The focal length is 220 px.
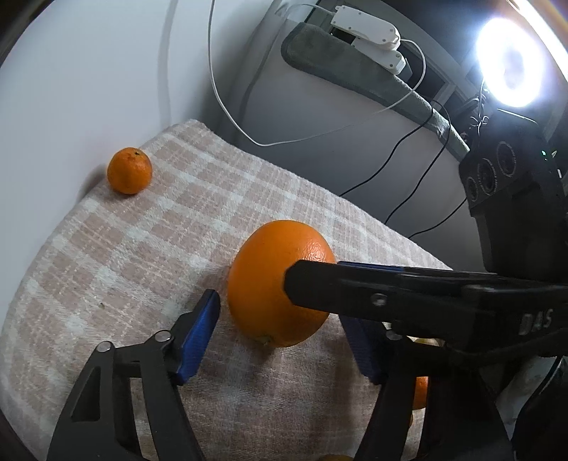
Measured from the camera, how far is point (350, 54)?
0.249 m

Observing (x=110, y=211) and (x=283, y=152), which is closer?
(x=110, y=211)

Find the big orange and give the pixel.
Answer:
(280, 282)

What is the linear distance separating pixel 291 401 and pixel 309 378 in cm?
2.1

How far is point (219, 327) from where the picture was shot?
12.0 cm

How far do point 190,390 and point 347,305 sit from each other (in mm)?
94

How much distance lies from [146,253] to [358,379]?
0.591ft

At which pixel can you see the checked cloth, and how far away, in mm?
[142, 248], 126 mm

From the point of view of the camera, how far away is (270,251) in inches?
4.18

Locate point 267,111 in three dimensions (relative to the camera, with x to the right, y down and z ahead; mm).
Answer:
(-22, -224, 349)

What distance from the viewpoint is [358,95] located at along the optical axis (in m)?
0.292

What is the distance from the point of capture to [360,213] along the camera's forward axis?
0.273m

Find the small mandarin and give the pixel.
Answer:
(130, 170)

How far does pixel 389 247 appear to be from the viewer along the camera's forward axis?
0.859ft

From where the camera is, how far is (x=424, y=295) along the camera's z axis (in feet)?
0.166

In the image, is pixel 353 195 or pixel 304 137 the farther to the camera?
pixel 353 195

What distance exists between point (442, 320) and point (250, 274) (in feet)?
0.273

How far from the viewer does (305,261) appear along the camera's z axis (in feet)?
0.273

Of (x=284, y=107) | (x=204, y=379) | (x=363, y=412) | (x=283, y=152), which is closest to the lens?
(x=204, y=379)

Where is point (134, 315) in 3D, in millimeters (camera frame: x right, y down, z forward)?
(-84, 46, 99)
